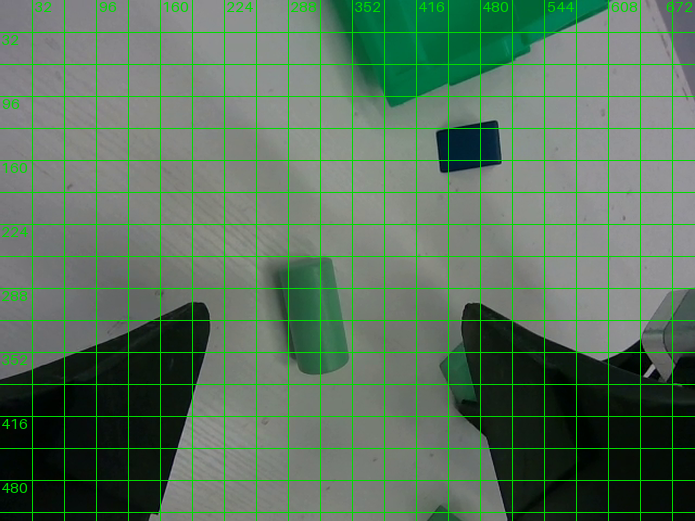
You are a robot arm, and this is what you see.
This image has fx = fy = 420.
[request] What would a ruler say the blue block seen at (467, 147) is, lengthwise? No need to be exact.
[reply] 4 cm
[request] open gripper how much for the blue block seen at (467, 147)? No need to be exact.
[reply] 3 cm
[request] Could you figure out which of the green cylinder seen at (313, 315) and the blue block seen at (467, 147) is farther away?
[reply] the blue block
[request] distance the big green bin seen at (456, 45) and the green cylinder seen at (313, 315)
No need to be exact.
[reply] 16 cm
